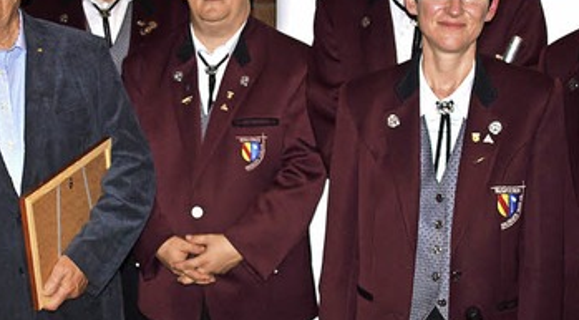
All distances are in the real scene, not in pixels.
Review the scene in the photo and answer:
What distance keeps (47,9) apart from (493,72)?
5.63 feet

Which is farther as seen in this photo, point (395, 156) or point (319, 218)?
point (319, 218)

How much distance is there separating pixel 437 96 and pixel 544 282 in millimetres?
516

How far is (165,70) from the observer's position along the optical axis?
2745 mm

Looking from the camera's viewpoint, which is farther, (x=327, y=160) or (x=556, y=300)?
(x=327, y=160)

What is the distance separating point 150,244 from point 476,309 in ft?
3.25

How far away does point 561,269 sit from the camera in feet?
7.57

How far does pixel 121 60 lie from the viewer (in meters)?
3.11

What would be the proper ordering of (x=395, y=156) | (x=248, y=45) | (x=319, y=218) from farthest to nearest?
(x=319, y=218) > (x=248, y=45) > (x=395, y=156)

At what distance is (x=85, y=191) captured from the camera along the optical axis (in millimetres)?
2373

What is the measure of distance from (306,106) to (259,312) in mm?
624

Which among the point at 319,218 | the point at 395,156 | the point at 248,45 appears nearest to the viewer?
the point at 395,156

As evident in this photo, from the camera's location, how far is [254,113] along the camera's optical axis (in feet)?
8.77

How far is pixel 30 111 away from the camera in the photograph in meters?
2.30

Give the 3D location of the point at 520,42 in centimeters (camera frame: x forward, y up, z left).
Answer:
(281, 36, -69)

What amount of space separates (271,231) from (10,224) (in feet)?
2.47

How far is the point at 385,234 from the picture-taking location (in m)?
2.30

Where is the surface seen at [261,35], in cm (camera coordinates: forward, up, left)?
(277, 38, 9)

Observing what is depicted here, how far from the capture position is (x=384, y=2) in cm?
294

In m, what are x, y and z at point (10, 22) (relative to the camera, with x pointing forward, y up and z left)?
(2.34, 0.37, 0.74)

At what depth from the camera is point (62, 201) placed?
88.3 inches

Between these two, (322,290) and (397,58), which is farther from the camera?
(397,58)

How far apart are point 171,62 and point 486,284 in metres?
1.13
